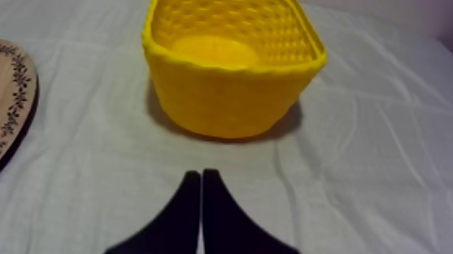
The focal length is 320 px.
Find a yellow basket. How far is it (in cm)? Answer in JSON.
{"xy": [236, 53], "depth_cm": 45.6}
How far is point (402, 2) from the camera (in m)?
0.62
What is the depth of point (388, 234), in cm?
27.9
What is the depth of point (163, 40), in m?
0.41
